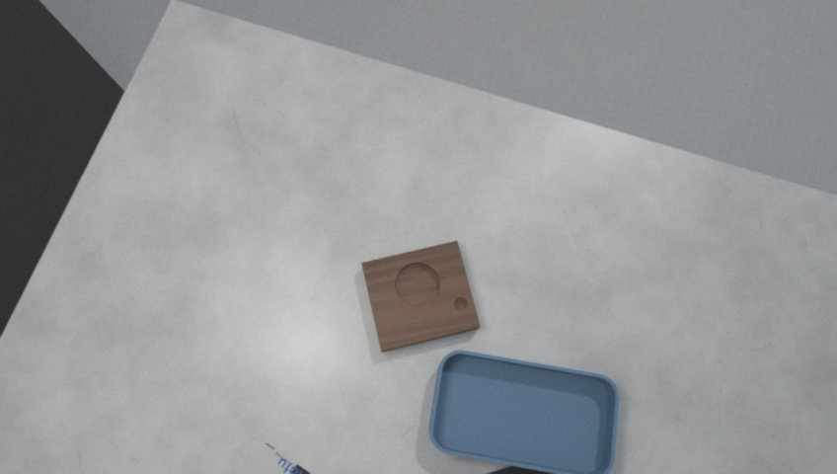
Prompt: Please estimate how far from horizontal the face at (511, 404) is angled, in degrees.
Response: around 0 deg

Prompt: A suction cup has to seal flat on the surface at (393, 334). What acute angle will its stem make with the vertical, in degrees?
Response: around 0 deg

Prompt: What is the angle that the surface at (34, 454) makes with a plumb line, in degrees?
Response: around 90 deg

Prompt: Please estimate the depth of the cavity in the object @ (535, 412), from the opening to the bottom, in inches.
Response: around 0.7 inches

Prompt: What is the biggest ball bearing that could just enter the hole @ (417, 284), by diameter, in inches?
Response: around 1.4 inches

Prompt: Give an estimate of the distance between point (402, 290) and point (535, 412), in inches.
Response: around 5.5 inches

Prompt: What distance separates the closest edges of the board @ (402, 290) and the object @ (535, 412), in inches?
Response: around 0.5 inches

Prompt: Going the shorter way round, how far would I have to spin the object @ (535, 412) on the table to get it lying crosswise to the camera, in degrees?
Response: around 10 deg

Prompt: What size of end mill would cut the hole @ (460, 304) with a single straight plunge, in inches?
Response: around 0.4 inches

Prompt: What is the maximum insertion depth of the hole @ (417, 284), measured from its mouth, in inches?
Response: around 0.2 inches

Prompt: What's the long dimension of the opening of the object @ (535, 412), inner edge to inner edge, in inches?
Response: around 5.2 inches

